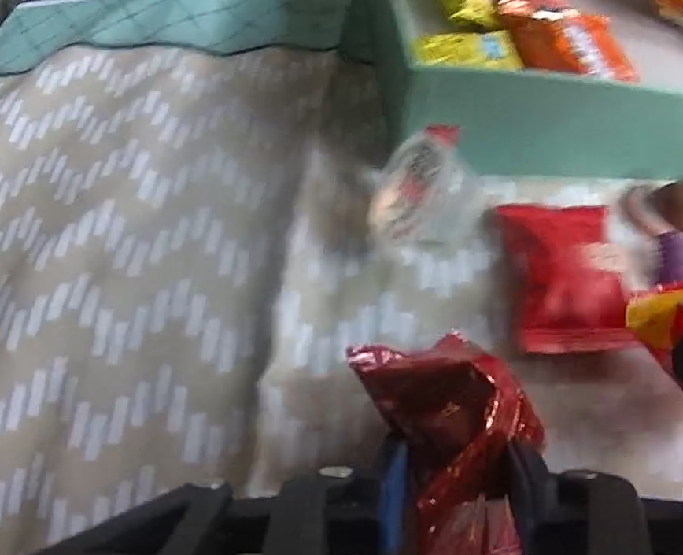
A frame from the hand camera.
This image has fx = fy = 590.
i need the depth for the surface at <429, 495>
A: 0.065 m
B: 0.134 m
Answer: B
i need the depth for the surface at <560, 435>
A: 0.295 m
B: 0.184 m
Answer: B
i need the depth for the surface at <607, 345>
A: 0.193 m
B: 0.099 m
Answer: A
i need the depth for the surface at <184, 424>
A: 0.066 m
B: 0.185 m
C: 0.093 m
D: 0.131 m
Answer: B
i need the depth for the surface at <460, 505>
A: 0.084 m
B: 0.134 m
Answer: B
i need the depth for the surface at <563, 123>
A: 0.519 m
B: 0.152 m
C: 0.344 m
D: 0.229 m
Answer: D
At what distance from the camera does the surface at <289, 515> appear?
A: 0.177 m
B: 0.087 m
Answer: B
